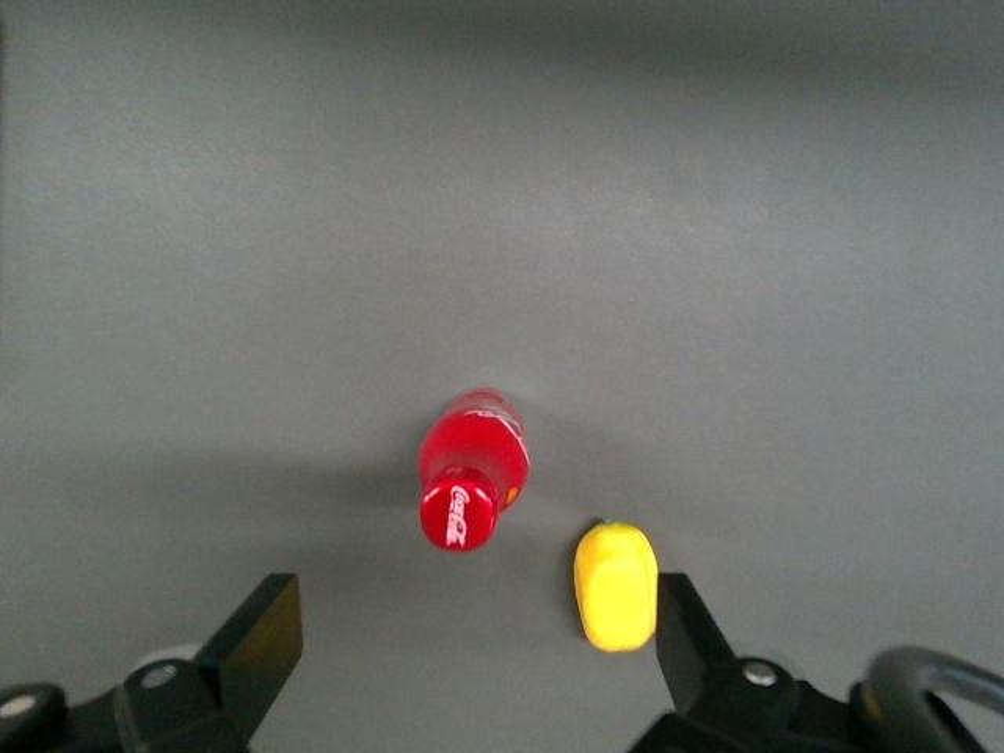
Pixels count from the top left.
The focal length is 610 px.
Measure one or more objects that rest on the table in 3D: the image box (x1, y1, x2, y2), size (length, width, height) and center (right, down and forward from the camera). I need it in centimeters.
1. red coca-cola bottle: [419, 389, 529, 552]; [4.3, 4.1, 18.6]; [-1.0, 2.8, 29.6] cm

